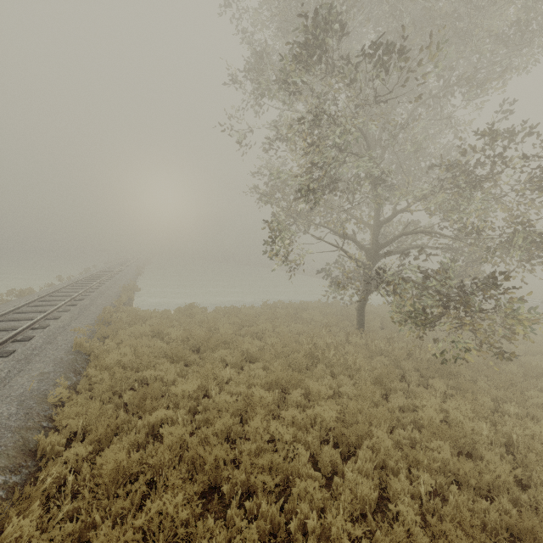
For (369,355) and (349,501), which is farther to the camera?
(369,355)

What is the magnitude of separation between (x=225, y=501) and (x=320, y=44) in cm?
923

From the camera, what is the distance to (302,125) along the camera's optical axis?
7148mm

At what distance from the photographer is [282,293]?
89.8 feet

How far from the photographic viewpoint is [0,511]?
3.80 meters

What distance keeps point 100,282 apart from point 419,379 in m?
22.7

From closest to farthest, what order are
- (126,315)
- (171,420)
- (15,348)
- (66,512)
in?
(66,512)
(171,420)
(15,348)
(126,315)

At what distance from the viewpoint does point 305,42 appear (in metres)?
6.20

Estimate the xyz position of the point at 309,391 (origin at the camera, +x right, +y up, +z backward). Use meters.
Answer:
(1.05, -3.33, -7.53)

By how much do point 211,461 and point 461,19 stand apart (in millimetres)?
14335

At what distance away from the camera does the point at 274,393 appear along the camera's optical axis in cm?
691

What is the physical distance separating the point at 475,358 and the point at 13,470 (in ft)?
43.1

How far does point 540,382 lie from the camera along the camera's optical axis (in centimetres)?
848

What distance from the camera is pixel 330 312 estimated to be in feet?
54.9

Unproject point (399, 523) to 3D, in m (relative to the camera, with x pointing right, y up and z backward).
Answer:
(1.95, -3.85, -4.14)

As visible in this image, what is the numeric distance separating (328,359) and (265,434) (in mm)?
4440

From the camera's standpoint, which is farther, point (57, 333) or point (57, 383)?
point (57, 333)

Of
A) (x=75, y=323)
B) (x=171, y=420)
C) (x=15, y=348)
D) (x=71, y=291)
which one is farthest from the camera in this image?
(x=71, y=291)

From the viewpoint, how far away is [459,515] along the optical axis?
12.3 ft

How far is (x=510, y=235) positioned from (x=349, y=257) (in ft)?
17.3

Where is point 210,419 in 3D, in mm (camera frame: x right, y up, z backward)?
(-1270, -3099, -5684)

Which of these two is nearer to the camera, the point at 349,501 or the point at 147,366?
the point at 349,501

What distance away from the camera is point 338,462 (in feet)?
16.1
